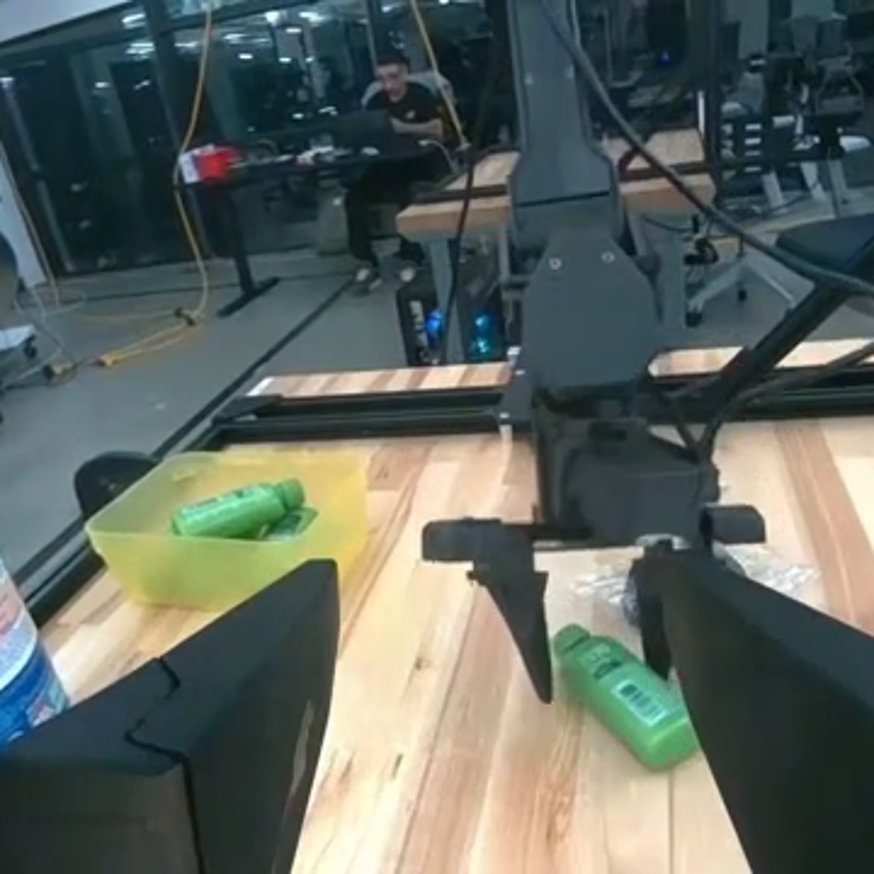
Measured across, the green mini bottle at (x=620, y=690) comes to 4 cm.
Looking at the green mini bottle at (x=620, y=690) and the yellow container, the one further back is the yellow container.
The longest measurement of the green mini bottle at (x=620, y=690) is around 10 cm.
